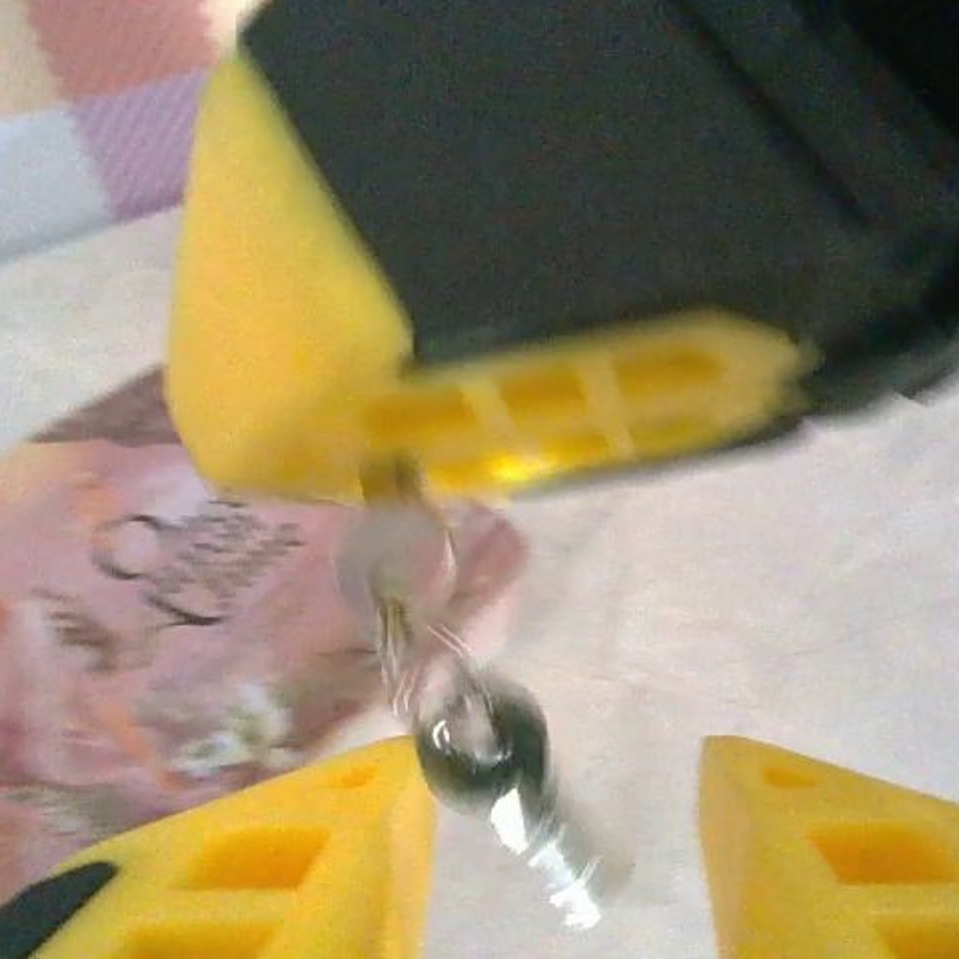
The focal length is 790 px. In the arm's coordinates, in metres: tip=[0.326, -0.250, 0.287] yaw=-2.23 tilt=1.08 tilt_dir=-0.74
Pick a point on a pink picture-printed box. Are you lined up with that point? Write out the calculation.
Pink picture-printed box: pixel (112, 640)
Spot straight below the gripper: (459, 958)
Offset right in the image: about -0.131 m
Offset up in the image: about 0.089 m
Image right, in the arm's axes = (cos(yaw), sin(yaw)) = (cos(-2.23), sin(-2.23)) = (-0.612, -0.790)
Image up, in the arm's axes = (-sin(yaw), cos(yaw)) = (0.790, -0.612)
Move = offset right * image right + offset up * image up = -0.131 * (-0.612, -0.790) + 0.089 * (0.790, -0.612) = (0.150, 0.049) m
Goal = tip + move = (0.326, -0.250) + (0.150, 0.049) = (0.476, -0.201) m
Length of the move = sqrt(0.150^2 + 0.049^2) = 0.158 m
Lined up (within 0.02 m)? 0.158 >= 0.02, so no
